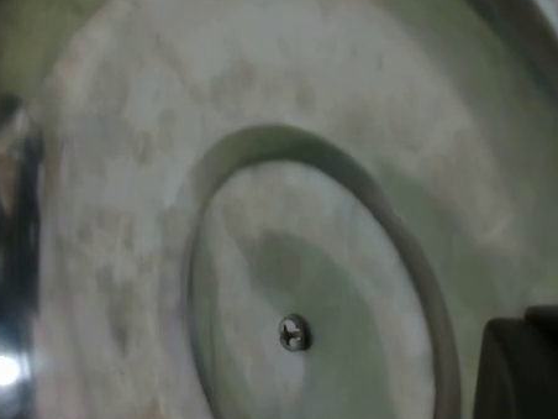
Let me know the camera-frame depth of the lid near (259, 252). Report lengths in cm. The depth is 19.4 centimeters.
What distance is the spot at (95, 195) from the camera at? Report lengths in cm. 22.0 centimeters.
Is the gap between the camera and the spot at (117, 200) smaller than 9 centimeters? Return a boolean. False
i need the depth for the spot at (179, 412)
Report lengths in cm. 21.4 centimeters.
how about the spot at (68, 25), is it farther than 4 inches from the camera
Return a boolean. True
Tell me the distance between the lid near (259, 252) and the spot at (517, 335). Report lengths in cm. ~9.8 centimeters
